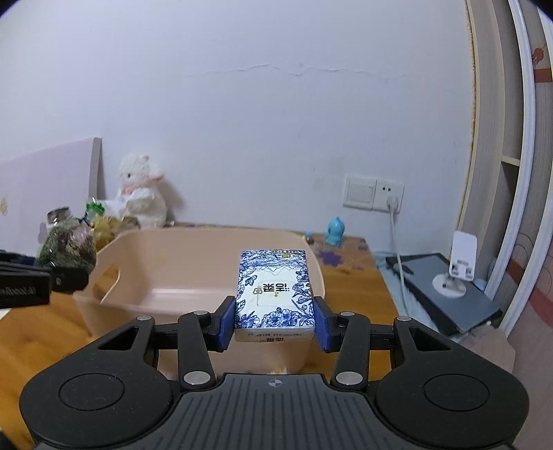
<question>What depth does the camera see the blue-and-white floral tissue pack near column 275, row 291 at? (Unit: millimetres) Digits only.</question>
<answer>138</answer>
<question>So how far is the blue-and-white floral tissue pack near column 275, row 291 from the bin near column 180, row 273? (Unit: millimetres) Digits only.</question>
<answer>334</answer>
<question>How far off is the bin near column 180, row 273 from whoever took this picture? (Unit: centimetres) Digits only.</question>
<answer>42.8</answer>
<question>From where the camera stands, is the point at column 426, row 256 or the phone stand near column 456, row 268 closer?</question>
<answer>phone stand near column 456, row 268</answer>
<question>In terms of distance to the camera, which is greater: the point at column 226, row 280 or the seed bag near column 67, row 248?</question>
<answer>point at column 226, row 280</answer>
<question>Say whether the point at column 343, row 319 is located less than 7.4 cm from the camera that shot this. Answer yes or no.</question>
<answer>No.</answer>
